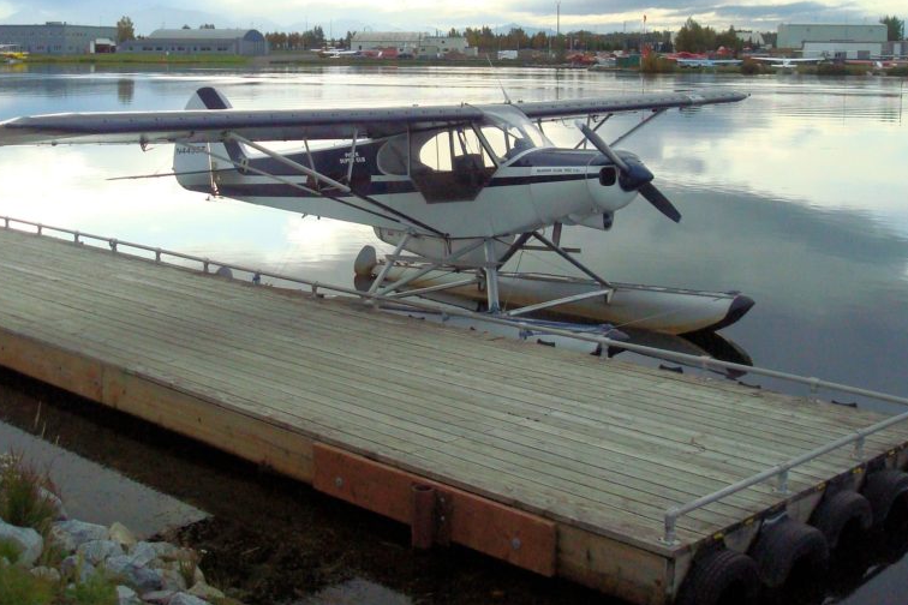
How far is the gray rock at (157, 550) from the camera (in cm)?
536.3
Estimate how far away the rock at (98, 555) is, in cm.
487.1
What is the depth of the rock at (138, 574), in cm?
472.3
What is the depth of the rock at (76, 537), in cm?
511.7
